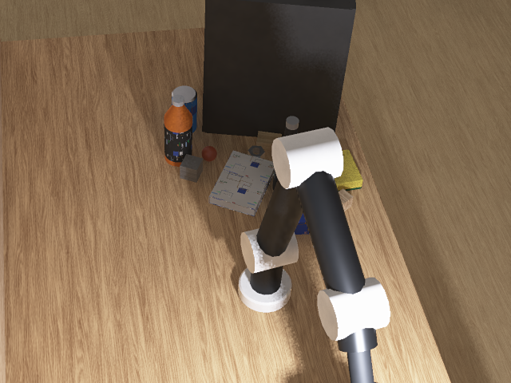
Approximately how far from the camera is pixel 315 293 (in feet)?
6.940

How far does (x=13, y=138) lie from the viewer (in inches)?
94.29

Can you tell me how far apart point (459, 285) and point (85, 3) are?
2015 mm

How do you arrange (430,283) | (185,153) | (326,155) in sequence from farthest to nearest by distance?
(430,283) → (185,153) → (326,155)

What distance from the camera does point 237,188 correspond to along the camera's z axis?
228.8cm

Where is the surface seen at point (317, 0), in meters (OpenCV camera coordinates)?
(0.144, -0.445, 2.156)

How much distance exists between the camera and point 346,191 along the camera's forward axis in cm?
233.9

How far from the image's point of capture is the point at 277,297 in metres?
2.058

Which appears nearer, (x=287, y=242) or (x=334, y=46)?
(x=287, y=242)

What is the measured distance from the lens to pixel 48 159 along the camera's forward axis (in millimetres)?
2352

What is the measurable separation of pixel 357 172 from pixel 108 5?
2.001m

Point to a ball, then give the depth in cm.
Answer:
(209,153), 235.2 cm

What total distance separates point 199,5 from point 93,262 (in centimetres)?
211.3

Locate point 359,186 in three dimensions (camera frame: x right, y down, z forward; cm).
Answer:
(26.3, -1.3, 233.8)

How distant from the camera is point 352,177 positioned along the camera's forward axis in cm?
232.8

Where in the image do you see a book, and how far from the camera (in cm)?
(243, 183), 230.0 cm

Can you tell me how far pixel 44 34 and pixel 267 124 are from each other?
1726 mm

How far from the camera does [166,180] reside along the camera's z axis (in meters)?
2.326

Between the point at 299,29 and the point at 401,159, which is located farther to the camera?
the point at 401,159
